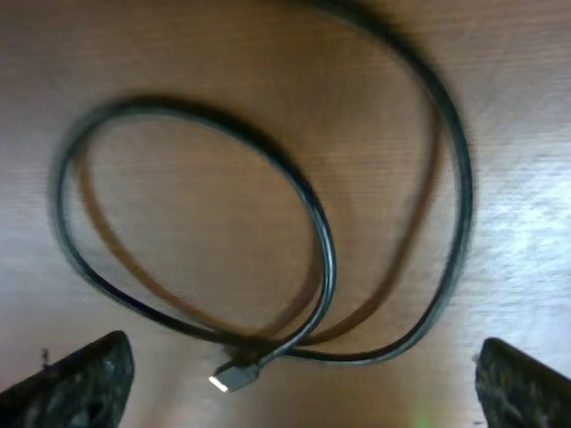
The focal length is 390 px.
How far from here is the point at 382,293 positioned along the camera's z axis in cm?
17.1

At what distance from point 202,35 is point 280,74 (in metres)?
0.03

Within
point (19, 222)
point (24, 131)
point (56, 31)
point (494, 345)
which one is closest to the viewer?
point (494, 345)

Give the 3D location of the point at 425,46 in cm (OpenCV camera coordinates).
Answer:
(4.3, -5.1, 11.5)

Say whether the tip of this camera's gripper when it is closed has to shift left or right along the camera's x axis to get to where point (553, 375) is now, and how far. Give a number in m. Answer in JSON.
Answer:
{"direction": "right", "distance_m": 0.045}

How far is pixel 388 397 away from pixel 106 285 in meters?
0.16

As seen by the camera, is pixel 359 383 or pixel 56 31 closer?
pixel 56 31

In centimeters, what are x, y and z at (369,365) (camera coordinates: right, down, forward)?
(4.4, 8.0, 20.0)

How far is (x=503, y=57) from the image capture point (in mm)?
113

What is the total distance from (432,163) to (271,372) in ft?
0.48

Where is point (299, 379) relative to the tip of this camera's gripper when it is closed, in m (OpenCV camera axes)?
(0.002, 0.058, 0.121)

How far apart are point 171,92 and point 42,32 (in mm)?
46

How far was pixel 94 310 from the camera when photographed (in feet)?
0.70

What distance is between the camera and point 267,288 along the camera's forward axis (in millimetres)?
182

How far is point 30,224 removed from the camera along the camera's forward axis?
0.18 meters

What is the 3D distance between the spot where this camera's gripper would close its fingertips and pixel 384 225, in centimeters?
7.3

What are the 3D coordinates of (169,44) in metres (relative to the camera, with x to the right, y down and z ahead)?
(-0.038, -0.056, 0.129)

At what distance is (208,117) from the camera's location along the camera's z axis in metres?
0.14

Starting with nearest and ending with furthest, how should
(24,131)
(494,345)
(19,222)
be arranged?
(494,345), (24,131), (19,222)

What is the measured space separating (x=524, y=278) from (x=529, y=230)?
0.081 feet

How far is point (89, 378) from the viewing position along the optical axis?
0.257 ft

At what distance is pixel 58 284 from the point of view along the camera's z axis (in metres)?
0.20

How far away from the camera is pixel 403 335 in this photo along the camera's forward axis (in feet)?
0.60

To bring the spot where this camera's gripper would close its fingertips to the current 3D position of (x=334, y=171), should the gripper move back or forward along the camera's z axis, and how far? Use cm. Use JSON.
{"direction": "forward", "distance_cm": 4.9}

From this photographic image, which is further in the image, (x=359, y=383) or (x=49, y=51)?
(x=359, y=383)

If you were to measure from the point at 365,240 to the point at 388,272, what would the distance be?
0.065 ft

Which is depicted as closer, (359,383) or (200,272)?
(200,272)
